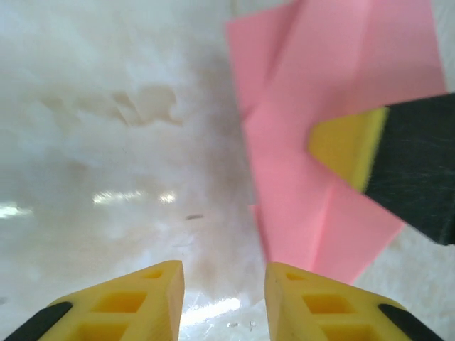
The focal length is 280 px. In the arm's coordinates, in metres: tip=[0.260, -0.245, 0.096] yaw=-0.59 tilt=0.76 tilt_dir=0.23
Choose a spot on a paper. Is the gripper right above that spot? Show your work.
Paper: pixel (291, 192)
Going straight down, the gripper lands at: (144, 238)
Gap right in the picture ≈ 0.055 m
Gap up in the picture ≈ 0.028 m
Picture right, in the arm's axes = (cos(yaw), sin(yaw)) = (cos(-0.59), sin(-0.59)) = (0.831, -0.556)
Picture up, in the arm's axes = (-sin(yaw), cos(yaw)) = (0.556, 0.831)
Move = gap right × picture right + gap up × picture up = 0.055 × (0.831, -0.556) + 0.028 × (0.556, 0.831) = (0.061, -0.007) m
Target = tip + move = (0.260, -0.245) + (0.061, -0.007) = (0.321, -0.252) m
Length of the move = √(0.061² + (-0.007)²) = 0.061 m
Lined up (within 0.02 m)? 0.061 ≥ 0.02, so no
